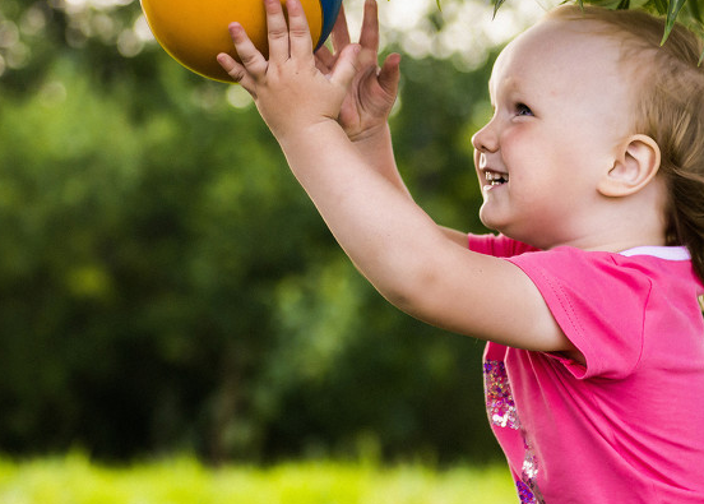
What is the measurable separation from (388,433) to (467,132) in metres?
3.24

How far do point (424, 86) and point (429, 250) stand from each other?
10794 millimetres

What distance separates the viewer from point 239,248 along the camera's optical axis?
11699 mm

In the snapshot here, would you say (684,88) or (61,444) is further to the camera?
(61,444)

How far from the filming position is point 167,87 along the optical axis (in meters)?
12.5

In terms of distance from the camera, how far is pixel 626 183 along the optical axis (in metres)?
1.83

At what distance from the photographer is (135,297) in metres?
12.1

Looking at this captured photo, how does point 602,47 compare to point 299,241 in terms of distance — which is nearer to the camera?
point 602,47

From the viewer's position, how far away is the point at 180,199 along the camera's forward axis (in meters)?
11.9

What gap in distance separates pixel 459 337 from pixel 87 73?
5537mm

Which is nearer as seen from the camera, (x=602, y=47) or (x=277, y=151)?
(x=602, y=47)

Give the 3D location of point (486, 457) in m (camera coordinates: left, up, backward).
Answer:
(-1.45, -2.21, -12.30)

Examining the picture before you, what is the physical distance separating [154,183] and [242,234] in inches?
41.3

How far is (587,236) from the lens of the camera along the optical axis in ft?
6.11

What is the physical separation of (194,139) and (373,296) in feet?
8.25

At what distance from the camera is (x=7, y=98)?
13.4 m

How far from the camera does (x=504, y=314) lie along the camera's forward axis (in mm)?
1626

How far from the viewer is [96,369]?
12179 mm

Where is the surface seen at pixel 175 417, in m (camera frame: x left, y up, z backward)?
(1.90, -1.80, -12.67)

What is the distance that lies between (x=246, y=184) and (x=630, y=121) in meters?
9.93

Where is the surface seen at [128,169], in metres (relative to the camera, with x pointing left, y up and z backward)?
(2.18, 0.81, -11.58)
